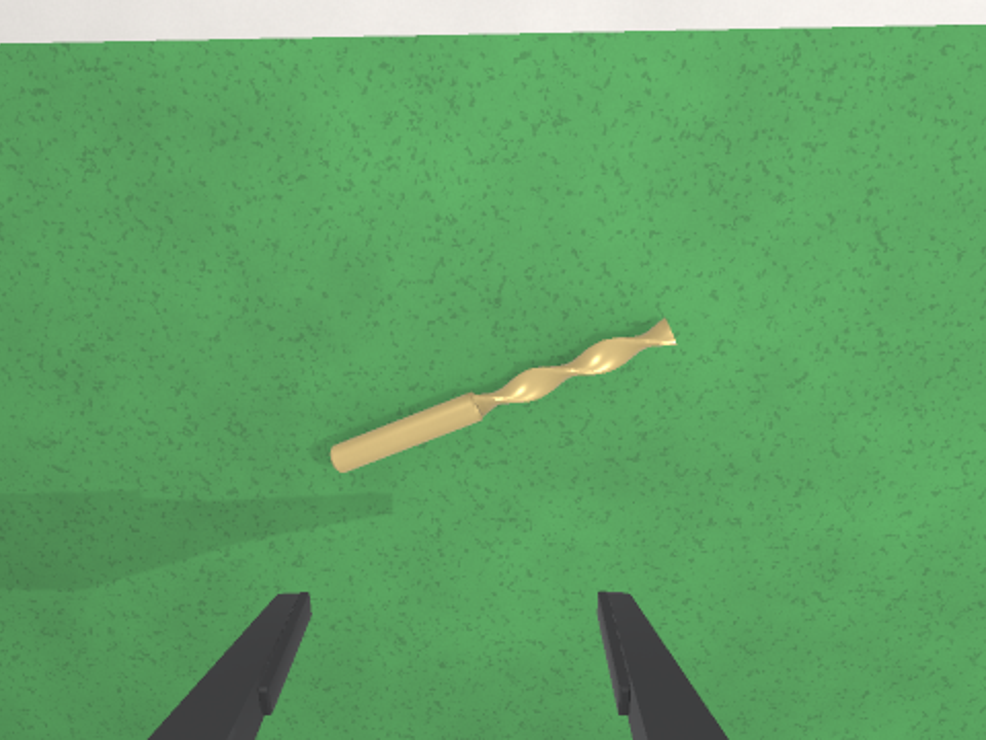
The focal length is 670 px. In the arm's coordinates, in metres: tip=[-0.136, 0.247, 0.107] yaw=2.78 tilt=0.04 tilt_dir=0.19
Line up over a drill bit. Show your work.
Drill bit: pixel (483, 403)
Where the gripper would land: (472, 477)
Gap right in the picture ≈ 0.005 m
Gap up in the picture ≈ 0.027 m
Picture right, in the arm's axes = (cos(yaw), sin(yaw)) = (cos(2.78), sin(2.78)) = (-0.935, 0.354)
Picture up, in the arm's axes = (-sin(yaw), cos(yaw)) = (-0.354, -0.935)
Move = gap right × picture right + gap up × picture up = 0.005 × (-0.935, 0.354) + 0.027 × (-0.354, -0.935) = (-0.014, -0.023) m
Target = tip + move = (-0.136, 0.247) + (-0.014, -0.023) = (-0.150, 0.224) m
Distance to move = √((-0.014)² + (-0.023)²) = 0.027 m
Lined up to begin with (within 0.02 m)? 0.027 ≥ 0.02, so no
